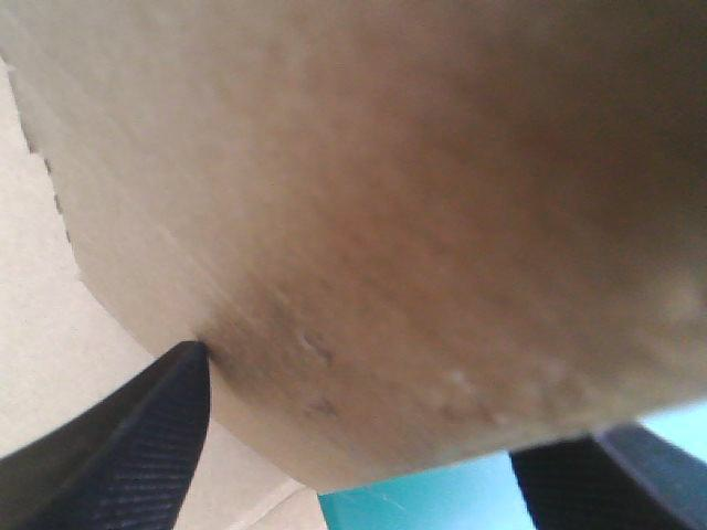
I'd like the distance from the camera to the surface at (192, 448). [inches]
About 4.4 in
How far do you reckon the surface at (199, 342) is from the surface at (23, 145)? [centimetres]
About 15.8 cm
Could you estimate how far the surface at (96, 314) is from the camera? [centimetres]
About 20.3 cm
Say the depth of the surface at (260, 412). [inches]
About 5.2 in
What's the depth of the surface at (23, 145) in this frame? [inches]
About 8.8 in
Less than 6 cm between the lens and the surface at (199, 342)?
No
